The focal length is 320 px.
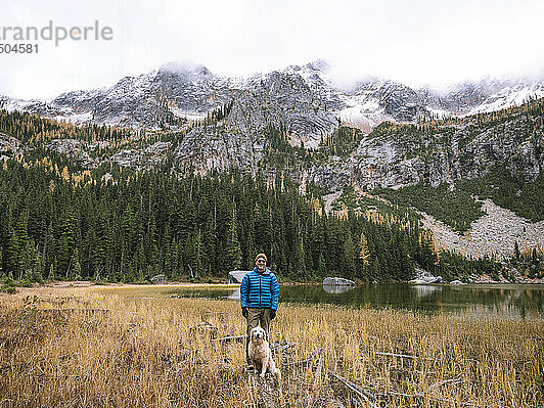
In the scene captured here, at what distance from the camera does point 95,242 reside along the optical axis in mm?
58982

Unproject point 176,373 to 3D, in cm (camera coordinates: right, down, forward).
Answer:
(-190, 338, 638)

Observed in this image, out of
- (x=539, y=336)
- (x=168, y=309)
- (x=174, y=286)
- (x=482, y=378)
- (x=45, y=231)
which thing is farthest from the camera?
(x=45, y=231)

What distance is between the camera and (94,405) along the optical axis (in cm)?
489

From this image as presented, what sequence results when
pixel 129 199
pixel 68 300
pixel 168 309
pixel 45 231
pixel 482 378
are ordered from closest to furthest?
pixel 482 378 < pixel 168 309 < pixel 68 300 < pixel 45 231 < pixel 129 199

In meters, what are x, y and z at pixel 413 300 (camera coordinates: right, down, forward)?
(11.61, 7.91, 26.42)

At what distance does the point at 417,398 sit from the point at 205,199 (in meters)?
69.7

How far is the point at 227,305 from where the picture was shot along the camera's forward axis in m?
19.7

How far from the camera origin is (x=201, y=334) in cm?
1045

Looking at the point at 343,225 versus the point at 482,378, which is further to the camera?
the point at 343,225

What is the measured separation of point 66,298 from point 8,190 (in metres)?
70.7

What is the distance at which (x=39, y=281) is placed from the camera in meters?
39.6

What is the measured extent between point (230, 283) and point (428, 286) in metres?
34.1

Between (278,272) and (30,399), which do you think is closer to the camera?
(30,399)

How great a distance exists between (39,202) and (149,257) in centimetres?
2511

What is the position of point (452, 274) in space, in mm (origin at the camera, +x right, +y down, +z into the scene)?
(42581, 16734, 76056)

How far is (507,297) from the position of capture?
31392mm

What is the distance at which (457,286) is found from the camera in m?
55.1

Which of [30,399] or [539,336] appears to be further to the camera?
[539,336]

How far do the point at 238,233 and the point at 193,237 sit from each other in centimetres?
969

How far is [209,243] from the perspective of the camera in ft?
204

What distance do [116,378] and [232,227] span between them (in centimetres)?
5733

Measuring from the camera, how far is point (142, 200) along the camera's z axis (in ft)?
244
